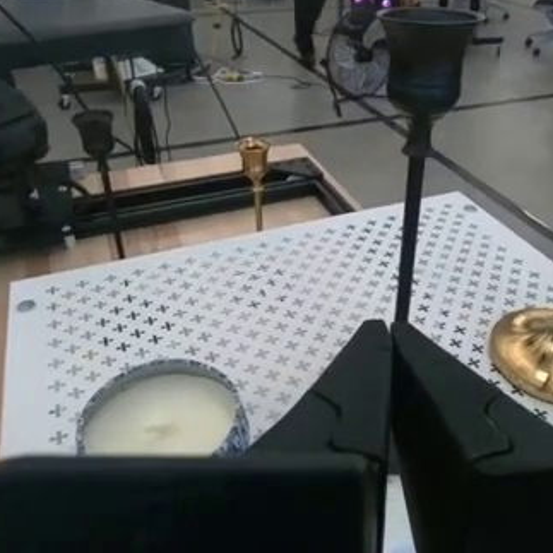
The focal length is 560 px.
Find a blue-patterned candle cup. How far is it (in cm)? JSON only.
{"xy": [166, 408], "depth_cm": 21.1}
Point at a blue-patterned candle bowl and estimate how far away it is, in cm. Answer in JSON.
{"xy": [139, 374], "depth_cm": 22.3}
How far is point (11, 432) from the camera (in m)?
0.238
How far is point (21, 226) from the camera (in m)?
0.624
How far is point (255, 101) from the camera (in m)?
3.437
